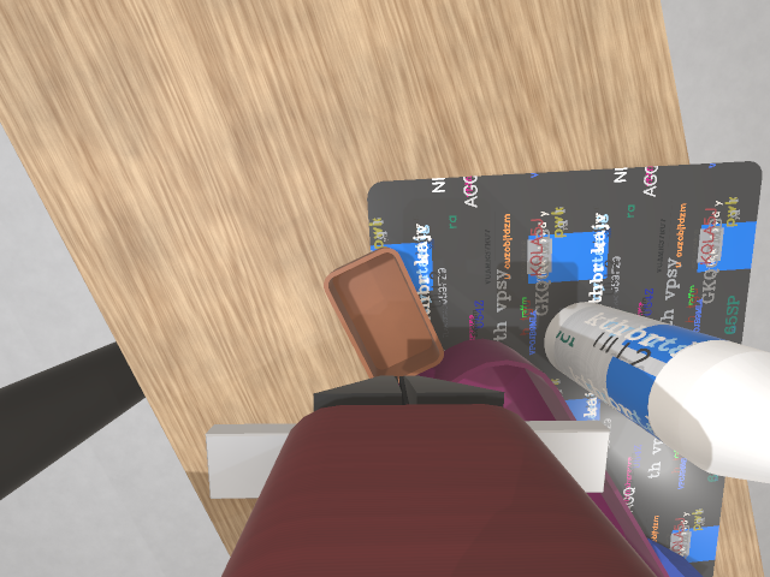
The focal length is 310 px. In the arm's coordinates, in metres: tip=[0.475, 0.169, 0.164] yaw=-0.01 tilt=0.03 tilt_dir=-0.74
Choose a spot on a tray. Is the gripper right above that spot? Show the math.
Tray: at (384, 315)
Going straight down, the gripper lands at: (385, 319)
Offset right in the image ~ -0.001 m
Offset up in the image ~ 0.004 m
Image right, in the arm's axes = (cos(yaw), sin(yaw)) = (cos(-0.01), sin(-0.01)) = (1.000, -0.010)
Image up, in the arm's axes = (-sin(yaw), cos(yaw)) = (0.010, 1.000)
Move = offset right * image right + offset up * image up = -0.001 * (1.000, -0.010) + 0.004 * (0.010, 1.000) = (-0.001, 0.004) m
New position = tip + move = (0.475, 0.169) + (-0.001, 0.004) = (0.474, 0.173) m
Distance to move = sqrt((-0.001)**2 + 0.004**2) = 0.004 m
Lined up (within 0.02 m)? 0.004 < 0.02, so yes
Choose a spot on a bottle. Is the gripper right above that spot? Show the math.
Bottle: at (671, 385)
Going straight down, the gripper lands at: (385, 319)
Offset right in the image ~ 0.144 m
Offset up in the image ~ -0.008 m
Image right, in the arm's axes = (cos(yaw), sin(yaw)) = (cos(-0.01), sin(-0.01)) = (1.000, -0.010)
Image up, in the arm's axes = (-sin(yaw), cos(yaw)) = (0.010, 1.000)
Move = offset right * image right + offset up * image up = 0.144 * (1.000, -0.010) + (-0.008) * (0.010, 1.000) = (0.144, -0.009) m
New position = tip + move = (0.475, 0.169) + (0.144, -0.009) = (0.619, 0.160) m
Distance to move = sqrt(0.144**2 + (-0.009)**2) = 0.144 m
Lined up (within 0.02 m)? 0.144 >= 0.02, so no
